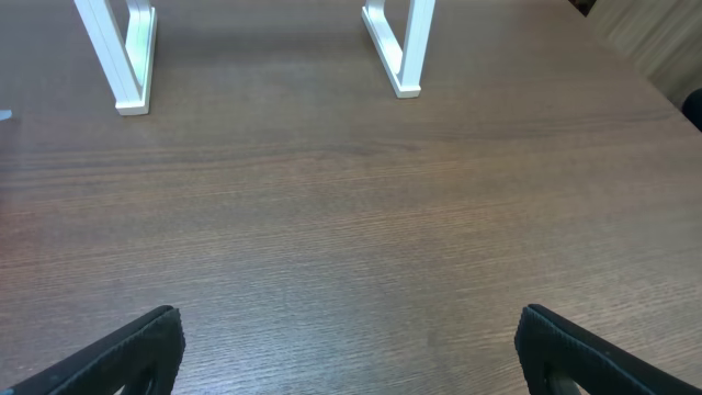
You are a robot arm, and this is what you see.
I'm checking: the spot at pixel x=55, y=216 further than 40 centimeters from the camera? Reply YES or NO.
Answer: NO
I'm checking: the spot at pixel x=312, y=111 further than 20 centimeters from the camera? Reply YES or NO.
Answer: YES
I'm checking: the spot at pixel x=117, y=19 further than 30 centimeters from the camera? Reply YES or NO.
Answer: YES
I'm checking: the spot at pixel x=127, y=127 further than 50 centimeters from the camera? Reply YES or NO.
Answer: NO
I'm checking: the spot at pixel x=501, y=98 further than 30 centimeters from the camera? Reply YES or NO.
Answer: YES
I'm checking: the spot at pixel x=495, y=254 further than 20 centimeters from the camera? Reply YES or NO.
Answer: YES
